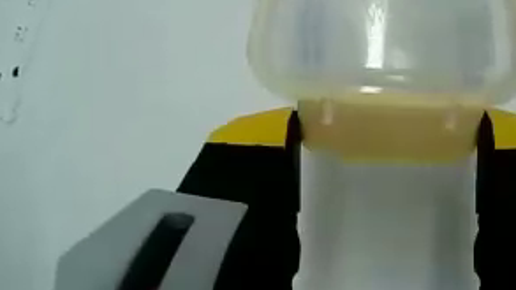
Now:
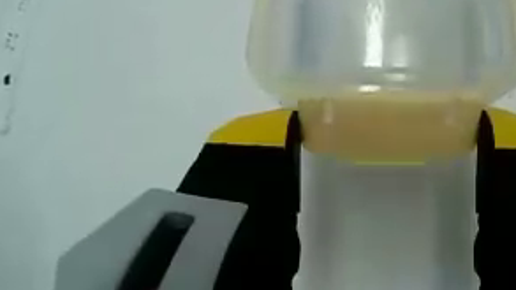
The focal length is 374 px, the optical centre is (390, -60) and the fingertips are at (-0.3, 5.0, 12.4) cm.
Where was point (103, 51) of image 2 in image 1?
[110, 48]
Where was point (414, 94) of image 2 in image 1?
[415, 96]
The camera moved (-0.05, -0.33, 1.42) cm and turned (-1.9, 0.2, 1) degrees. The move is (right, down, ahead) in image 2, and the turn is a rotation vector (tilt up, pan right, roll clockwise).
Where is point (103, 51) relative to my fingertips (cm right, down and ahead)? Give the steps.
Match in image 1: (110, 48)
Lens distortion: too large to triangulate
Depth ~ 21.0 cm
Right of the camera ~ -21.7 cm
Down from the camera ~ 8.4 cm
From the fingertips = (right, down, depth) - fingertips = (-21.7, 8.4, 21.0) - (-0.3, 5.0, 12.4) = (-21.4, 3.4, 8.6) cm
Between the fingers? no
